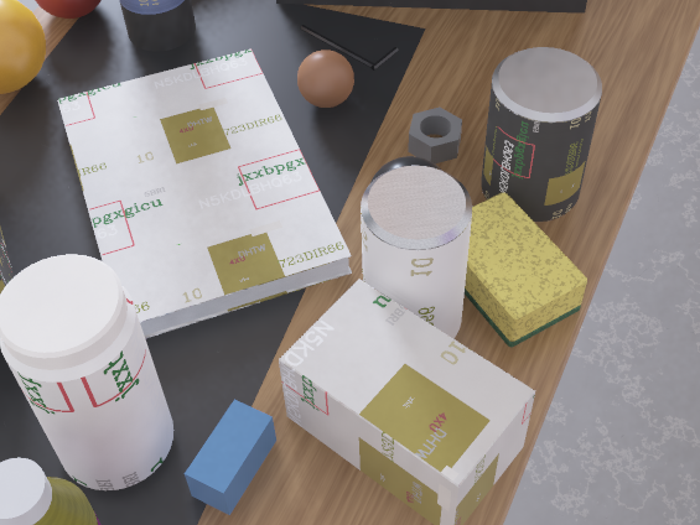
Operator: What depth would a depth sensor at the camera report for the block seen at (231,457)?
Robot: 60 centimetres
Operator: What's the camera's distance to the book seen at (200,192)?
Robot: 74 centimetres
Operator: Can you tell if point (6,177) is closer to the camera than the can seen at (418,242)? Return a boolean.
Robot: false
Operator: does the camera sit more than 30 centimetres from point (501,126)
Return a boolean.
Robot: true
Operator: Which is at a greater distance from the camera, point (560,461) or point (317,103)?
Robot: point (560,461)
Operator: Quick one: depth of point (94,232)?
Robot: 72 centimetres
